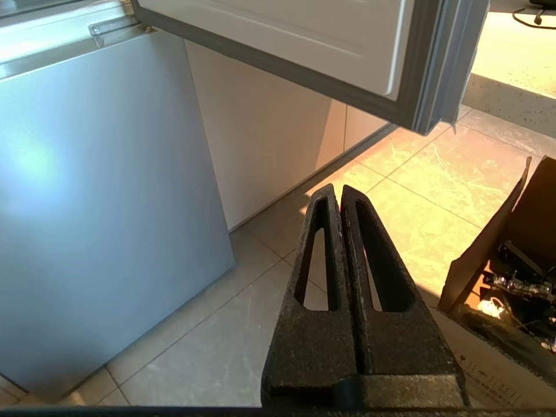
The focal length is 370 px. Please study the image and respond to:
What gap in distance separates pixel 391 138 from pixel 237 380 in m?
1.216

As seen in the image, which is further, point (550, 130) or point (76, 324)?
point (76, 324)

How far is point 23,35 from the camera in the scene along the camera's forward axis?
0.633m

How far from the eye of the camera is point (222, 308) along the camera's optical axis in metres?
1.158

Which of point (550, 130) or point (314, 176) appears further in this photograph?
point (314, 176)

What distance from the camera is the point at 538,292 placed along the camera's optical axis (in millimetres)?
914

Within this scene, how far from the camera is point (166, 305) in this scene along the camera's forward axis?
3.605 feet

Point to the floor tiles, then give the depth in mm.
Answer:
(415, 231), 1286 mm

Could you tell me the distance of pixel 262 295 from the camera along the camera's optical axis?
1.175m

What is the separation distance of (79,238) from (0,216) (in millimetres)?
148

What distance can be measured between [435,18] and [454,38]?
42 mm

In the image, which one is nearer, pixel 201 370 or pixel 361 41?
pixel 361 41

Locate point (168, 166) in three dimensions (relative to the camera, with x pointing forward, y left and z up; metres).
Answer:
(0.866, 0.247, 0.095)

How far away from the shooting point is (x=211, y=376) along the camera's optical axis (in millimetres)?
1014

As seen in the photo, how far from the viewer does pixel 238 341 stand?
1074mm

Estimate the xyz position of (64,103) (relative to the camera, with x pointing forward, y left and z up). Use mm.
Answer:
(662, 362, 179)

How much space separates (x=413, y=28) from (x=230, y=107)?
0.738 m

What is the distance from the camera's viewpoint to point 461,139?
1638 millimetres
